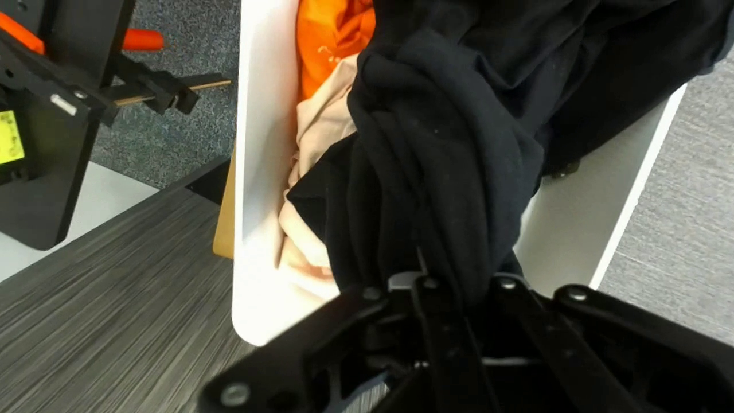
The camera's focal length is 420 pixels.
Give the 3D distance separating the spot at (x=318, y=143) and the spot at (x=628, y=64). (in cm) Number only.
26.3

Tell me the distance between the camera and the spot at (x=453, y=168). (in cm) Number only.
12.3

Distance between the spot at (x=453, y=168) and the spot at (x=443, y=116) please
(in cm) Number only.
1.7

